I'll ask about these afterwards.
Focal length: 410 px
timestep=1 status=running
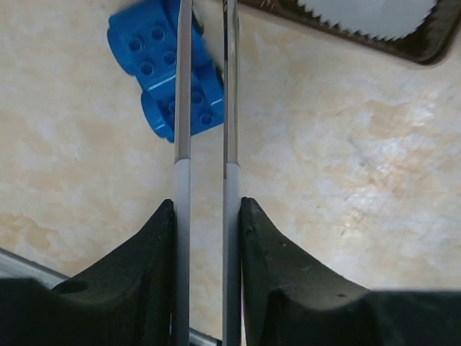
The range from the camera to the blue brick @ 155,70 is 25 centimetres.
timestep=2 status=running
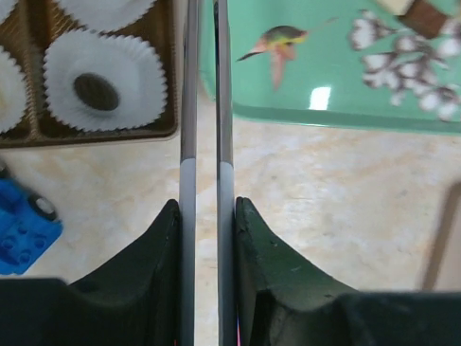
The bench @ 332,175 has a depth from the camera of 36 centimetres.
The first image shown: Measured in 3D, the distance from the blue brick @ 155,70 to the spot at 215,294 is 21 centimetres.
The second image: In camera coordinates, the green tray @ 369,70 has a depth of 34 centimetres.
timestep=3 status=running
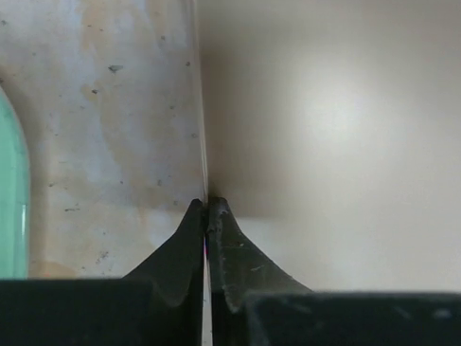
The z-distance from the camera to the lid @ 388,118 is 14 centimetres.
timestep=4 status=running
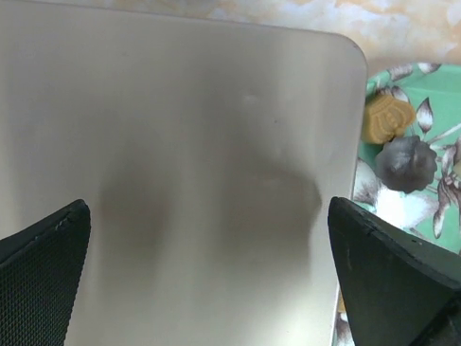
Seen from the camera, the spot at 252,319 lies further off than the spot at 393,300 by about 6 centimetres.
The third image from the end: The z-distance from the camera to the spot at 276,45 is 32 centimetres.
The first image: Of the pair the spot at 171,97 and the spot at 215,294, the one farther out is the spot at 215,294.
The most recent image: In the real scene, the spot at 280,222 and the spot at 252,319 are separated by 4 centimetres, point to point.
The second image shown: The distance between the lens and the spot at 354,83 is 34 centimetres.
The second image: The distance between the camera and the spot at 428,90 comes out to 35 centimetres.
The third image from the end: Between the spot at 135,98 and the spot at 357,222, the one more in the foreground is the spot at 135,98.
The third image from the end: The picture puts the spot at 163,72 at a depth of 29 centimetres.
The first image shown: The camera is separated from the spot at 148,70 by 25 centimetres.
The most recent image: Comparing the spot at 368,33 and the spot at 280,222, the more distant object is the spot at 368,33.
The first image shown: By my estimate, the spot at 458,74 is 27 centimetres from the camera.
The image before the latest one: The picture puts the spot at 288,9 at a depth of 13 centimetres.
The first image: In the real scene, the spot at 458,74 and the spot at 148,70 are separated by 20 centimetres, point to point.
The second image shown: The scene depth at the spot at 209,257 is 36 centimetres.
